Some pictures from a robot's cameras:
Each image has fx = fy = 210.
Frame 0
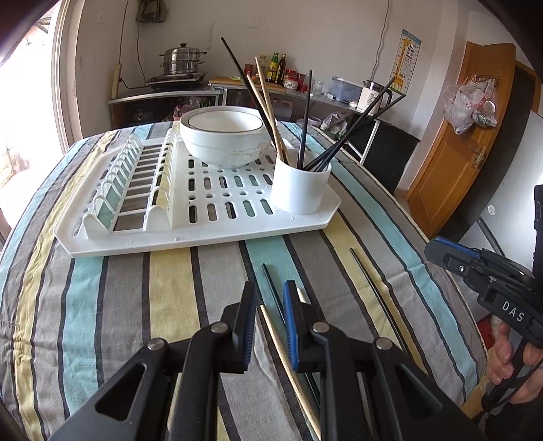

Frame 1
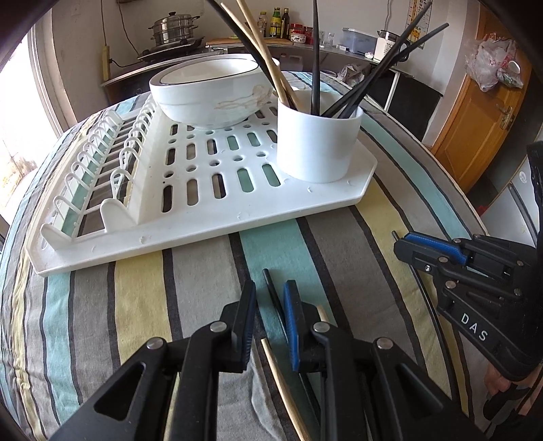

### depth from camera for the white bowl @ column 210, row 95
6.2 inches from the camera.

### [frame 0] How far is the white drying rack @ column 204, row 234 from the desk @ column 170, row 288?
~2.6 inches

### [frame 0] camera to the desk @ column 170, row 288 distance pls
Somewhere near 6.8 inches.

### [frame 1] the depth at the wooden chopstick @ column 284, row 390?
Depth: 3.7 inches.

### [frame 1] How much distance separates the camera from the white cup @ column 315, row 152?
About 5.6 inches from the camera.

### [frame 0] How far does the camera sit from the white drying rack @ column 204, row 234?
I'd say 8.2 inches.

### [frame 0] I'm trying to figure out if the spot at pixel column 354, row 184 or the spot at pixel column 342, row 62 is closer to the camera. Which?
Should be the spot at pixel column 354, row 184.

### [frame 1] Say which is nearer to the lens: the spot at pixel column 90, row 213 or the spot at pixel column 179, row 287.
I'd say the spot at pixel column 179, row 287.

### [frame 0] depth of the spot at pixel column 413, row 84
Roughly 47.5 inches.

